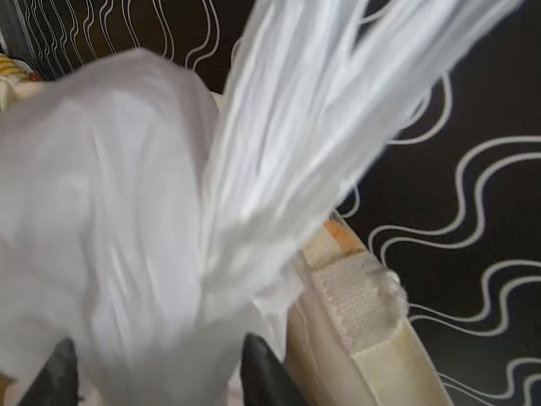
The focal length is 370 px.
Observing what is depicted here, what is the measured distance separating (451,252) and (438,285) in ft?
0.09

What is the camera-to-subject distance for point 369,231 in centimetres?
25.3

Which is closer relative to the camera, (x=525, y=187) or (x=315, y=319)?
(x=525, y=187)

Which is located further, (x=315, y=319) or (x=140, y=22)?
(x=140, y=22)

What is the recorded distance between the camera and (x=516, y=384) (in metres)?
0.25

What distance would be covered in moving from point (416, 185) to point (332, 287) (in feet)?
0.20

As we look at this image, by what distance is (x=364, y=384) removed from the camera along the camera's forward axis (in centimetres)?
18.7

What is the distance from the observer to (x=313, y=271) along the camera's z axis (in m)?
0.20

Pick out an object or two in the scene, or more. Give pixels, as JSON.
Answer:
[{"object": "white plastic bag", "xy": [85, 198]}]

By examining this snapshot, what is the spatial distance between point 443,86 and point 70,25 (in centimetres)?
38.8

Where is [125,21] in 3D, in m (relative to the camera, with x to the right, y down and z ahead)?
(-0.126, -0.151, 0.296)

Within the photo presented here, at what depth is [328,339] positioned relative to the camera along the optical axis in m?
0.20

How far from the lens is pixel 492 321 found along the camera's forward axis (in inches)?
9.17

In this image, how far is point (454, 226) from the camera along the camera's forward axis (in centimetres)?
21.1

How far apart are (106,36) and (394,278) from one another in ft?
1.02

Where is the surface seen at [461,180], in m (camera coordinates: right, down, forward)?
(0.078, -0.011, 0.193)

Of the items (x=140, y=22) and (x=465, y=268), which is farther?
(x=140, y=22)

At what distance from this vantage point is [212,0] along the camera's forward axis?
0.22 m
